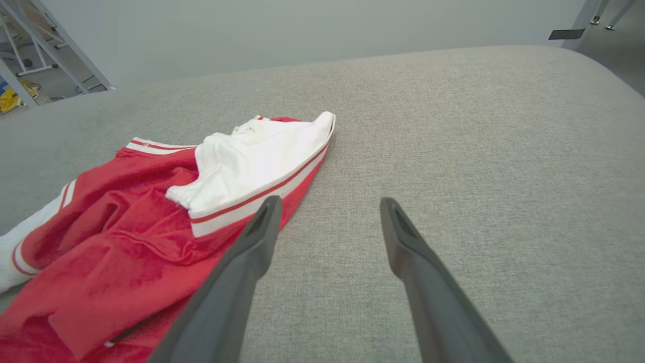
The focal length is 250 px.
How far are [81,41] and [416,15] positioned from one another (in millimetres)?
825

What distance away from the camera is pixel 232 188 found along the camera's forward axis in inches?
7.11

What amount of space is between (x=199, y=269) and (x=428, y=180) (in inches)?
7.51

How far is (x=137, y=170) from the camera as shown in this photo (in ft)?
0.709

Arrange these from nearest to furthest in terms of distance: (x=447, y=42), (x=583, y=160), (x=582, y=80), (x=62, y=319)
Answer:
(x=62, y=319)
(x=583, y=160)
(x=582, y=80)
(x=447, y=42)

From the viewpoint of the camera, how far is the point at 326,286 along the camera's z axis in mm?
173

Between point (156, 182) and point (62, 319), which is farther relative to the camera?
point (156, 182)

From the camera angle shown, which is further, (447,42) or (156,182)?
(447,42)

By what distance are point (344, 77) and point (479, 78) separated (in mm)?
168

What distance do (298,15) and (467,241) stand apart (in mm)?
541

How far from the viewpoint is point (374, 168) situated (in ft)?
0.741

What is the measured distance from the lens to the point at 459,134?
24.0cm

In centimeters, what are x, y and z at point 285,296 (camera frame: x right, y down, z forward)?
(-2.5, 8.1, 17.4)

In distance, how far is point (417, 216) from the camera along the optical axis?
19.3 centimetres

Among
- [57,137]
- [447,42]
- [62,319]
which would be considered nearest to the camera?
[62,319]

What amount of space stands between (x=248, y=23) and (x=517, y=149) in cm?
56.2

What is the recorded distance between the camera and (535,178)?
0.664ft

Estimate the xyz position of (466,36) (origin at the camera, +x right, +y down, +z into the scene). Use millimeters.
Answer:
(310, -309, 516)

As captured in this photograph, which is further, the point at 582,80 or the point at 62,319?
the point at 582,80

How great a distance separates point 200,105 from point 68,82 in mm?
1892

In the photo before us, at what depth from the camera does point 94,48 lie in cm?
61.8

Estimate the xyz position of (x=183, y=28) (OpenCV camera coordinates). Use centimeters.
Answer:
(-32.0, -35.2, 55.8)

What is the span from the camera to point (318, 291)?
0.566 ft
